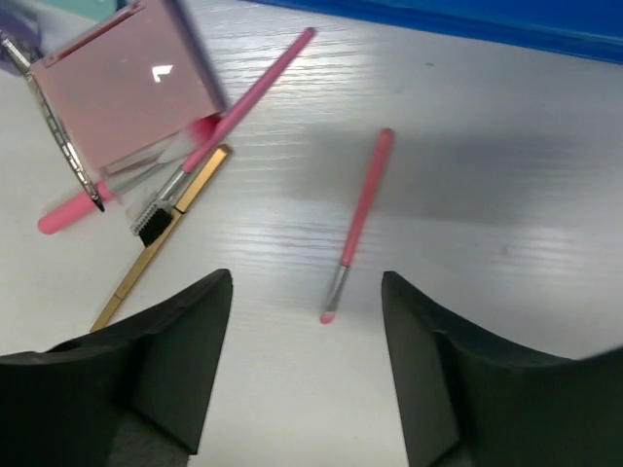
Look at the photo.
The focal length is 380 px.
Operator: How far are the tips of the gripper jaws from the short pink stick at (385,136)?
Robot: The Euclidean distance from the gripper fingertips to the short pink stick at (385,136) is 7.0cm.
